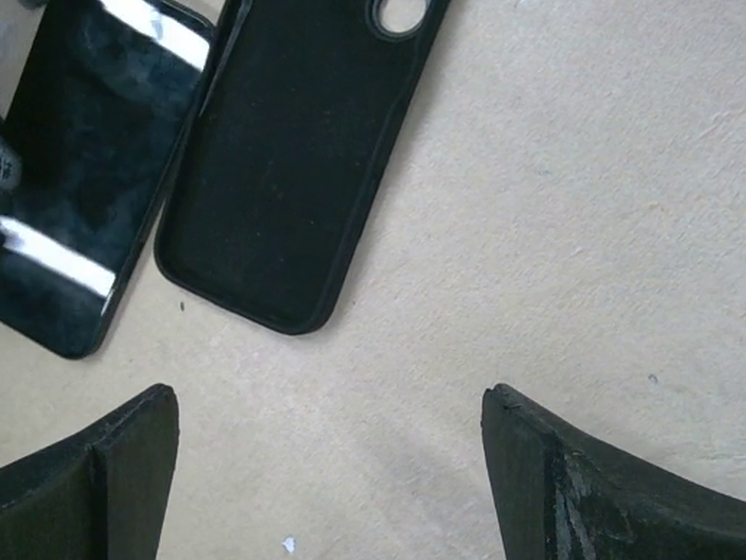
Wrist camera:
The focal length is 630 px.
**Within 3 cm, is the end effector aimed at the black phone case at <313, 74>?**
yes

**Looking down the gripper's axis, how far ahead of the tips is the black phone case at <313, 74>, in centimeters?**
About 12.8 cm, forward only.

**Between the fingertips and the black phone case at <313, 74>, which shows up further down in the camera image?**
In the camera image, the fingertips appear further down.

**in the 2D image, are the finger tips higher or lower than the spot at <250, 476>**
In the 2D image, the finger tips appear higher than the spot at <250, 476>.

